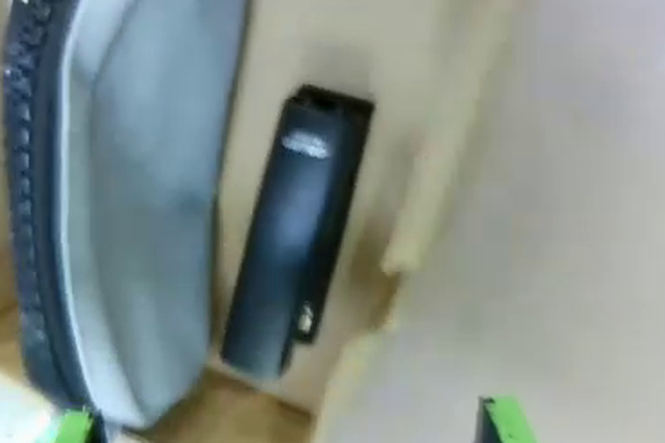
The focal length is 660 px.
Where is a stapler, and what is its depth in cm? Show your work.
Location: (292, 235)
Endpoints: (252, 225), (341, 247)
Apparent size = √((341 − 252)² + (247 − 225)²) = 92 px
Physical size ≈ 3.5 cm
Distance = focal length × physical size / apparent size = 660 × 3.5 / 92 = 25.1 cm
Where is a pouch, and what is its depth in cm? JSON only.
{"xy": [130, 216], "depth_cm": 24.1}
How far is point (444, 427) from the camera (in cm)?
30.6
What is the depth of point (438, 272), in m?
0.276
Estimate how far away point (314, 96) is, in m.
0.241
